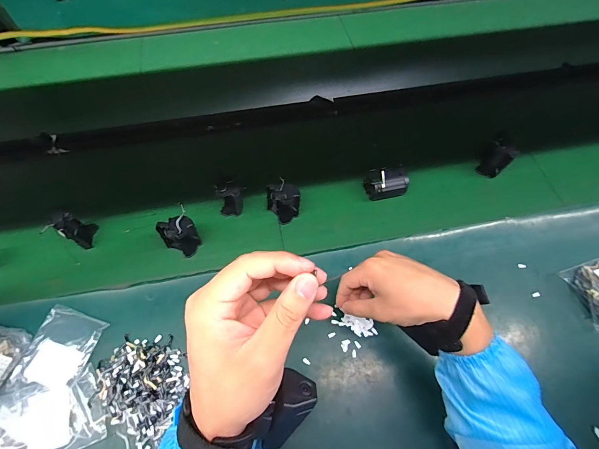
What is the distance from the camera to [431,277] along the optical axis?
36.4cm

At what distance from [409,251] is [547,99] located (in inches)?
40.60

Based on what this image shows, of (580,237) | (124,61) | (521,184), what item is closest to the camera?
(580,237)

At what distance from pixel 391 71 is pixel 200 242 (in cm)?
59.3

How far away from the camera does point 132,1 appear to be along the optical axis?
0.90 m

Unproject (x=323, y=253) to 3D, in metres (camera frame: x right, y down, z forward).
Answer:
(0.037, 0.046, 0.529)

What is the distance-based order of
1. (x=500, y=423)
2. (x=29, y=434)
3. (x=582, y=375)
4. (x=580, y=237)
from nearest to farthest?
1. (x=500, y=423)
2. (x=29, y=434)
3. (x=582, y=375)
4. (x=580, y=237)

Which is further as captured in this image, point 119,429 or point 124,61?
point 124,61

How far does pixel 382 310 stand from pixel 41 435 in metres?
0.46

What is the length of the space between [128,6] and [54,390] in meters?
0.96

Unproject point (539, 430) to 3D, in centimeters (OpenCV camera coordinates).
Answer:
(23.3, 20.1, 33.4)

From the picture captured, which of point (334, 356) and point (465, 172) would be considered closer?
point (334, 356)

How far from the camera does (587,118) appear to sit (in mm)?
1112

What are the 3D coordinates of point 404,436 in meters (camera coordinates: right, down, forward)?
(0.134, 0.272, 0.435)

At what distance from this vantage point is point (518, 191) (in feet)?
2.03

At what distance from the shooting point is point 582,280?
20.17 inches

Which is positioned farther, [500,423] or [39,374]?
[39,374]

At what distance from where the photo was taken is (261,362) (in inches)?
8.09

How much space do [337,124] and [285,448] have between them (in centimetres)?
58.5

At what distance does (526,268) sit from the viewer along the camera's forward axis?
21.04 inches

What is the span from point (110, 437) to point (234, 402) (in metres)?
0.33

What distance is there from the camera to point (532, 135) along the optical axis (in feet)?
4.23

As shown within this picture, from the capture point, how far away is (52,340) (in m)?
0.47
